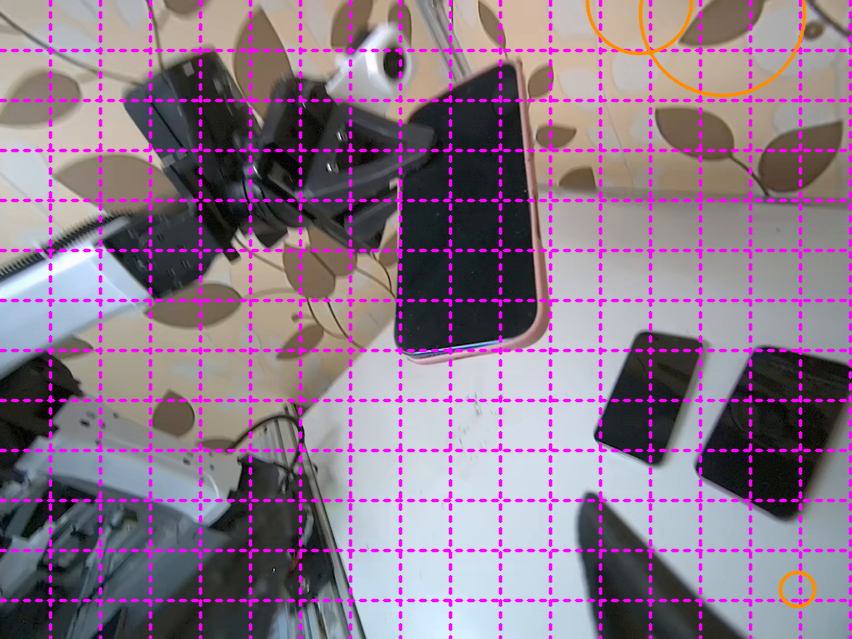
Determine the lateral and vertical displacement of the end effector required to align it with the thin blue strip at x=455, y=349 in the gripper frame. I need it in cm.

right 1.2 centimeters, then up 0.4 centimeters

